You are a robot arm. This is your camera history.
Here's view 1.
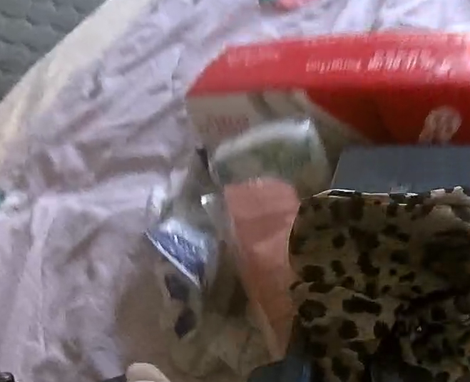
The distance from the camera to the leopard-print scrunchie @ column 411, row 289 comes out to 9 centimeters.
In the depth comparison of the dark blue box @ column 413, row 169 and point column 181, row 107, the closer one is the dark blue box @ column 413, row 169.
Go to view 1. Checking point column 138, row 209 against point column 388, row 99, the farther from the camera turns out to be point column 138, row 209.
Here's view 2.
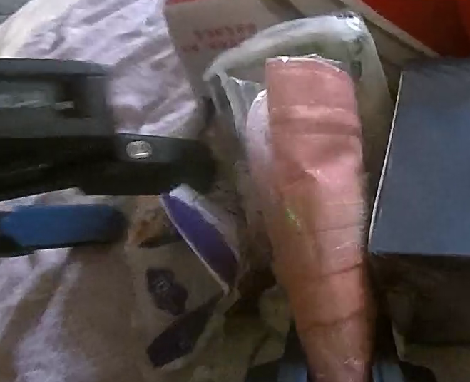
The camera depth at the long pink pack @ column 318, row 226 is 10 centimeters.
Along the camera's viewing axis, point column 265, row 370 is 10 centimeters out.
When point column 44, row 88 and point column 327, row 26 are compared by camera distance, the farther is point column 327, row 26.
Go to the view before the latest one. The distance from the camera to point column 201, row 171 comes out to 27 centimeters.
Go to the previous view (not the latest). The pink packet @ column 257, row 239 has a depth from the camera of 19 centimeters.
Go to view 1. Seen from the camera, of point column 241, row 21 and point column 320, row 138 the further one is point column 241, row 21.
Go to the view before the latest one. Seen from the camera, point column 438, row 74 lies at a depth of 19 centimeters.
